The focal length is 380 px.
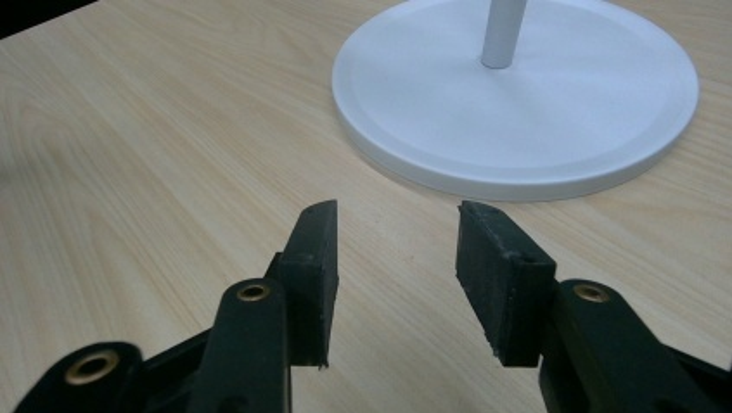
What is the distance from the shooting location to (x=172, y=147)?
234mm

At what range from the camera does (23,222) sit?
0.208m

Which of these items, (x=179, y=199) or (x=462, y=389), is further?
(x=179, y=199)

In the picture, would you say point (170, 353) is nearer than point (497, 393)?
Yes

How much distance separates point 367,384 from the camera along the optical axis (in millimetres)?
137

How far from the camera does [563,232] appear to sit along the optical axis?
0.549ft

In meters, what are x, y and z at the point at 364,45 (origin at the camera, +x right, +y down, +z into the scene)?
(-0.001, -0.112, 0.261)

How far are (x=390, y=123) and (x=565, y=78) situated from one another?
4.20 inches

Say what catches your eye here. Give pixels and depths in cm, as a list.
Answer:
- bare counter [130,156]: 23.3 cm

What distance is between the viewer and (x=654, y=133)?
0.182 meters

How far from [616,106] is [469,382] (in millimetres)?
164

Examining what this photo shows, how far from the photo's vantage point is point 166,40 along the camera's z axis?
32.6cm

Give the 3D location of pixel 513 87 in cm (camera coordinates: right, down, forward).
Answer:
(8.6, -7.0, 21.8)

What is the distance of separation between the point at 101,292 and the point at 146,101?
6.13 inches

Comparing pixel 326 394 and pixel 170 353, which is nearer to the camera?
pixel 170 353

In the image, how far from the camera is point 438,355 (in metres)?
0.141

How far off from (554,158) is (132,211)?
22.1 centimetres

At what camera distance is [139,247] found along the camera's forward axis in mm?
188
